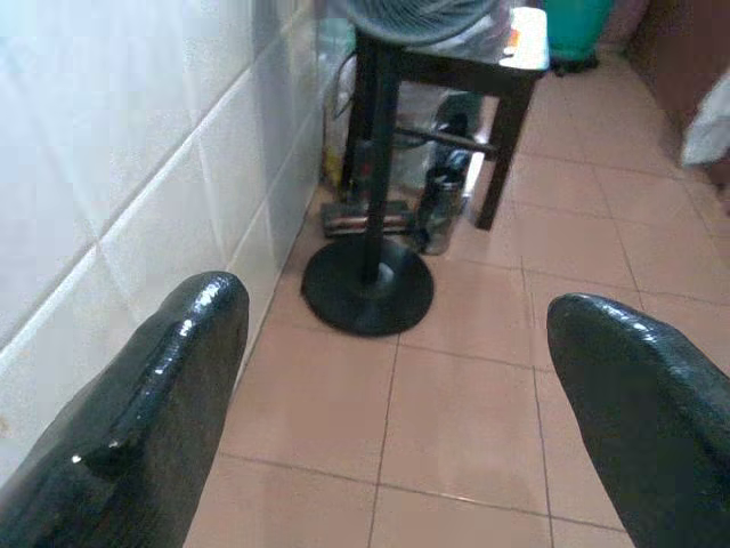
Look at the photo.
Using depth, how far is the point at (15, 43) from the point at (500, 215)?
Around 111.0 centimetres, point to point.
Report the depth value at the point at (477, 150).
About 104.2 centimetres.
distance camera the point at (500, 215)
Estimated at 123.9 centimetres.
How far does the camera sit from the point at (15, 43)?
I'd estimate 27.6 centimetres.
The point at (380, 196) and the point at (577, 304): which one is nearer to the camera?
The point at (577, 304) is closer.
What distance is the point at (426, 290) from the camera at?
Estimated at 99.9 centimetres.
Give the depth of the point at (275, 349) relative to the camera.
Its depth is about 89.6 centimetres.
